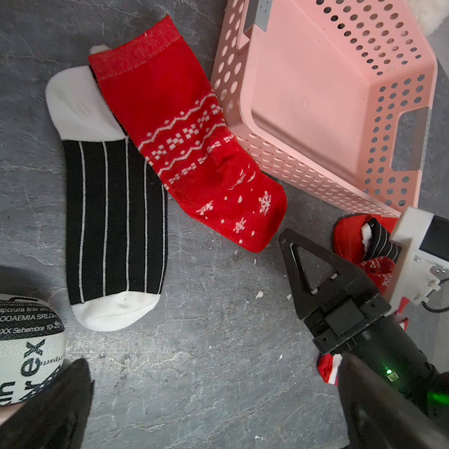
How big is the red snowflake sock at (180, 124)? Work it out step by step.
True size ~ 21.3 cm
Edge pixels: (127, 43), (262, 248)
Apparent size = sqrt((262 - 127)**2 + (248 - 43)**2) = 245 px
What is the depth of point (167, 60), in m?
0.203
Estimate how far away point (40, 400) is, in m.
0.073
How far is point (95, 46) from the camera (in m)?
0.202
